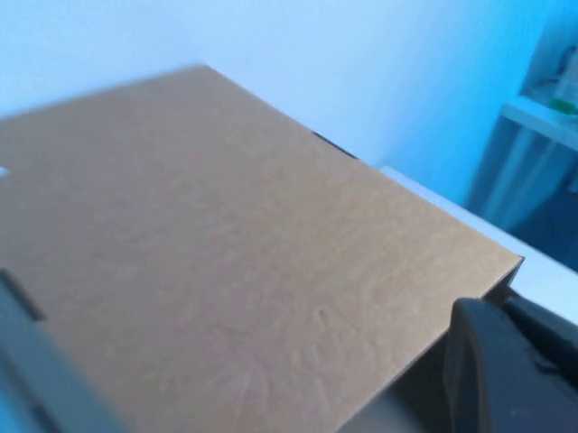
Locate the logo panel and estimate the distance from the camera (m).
No logo panel in this image
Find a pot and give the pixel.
Can't see any pot
Point to a flat brown cardboard panel, then give the depth in m.
x=254, y=253, 0.393 meters
Which has the larger distance to the camera, the spot at x=238, y=291 or the spot at x=41, y=124?
The spot at x=41, y=124
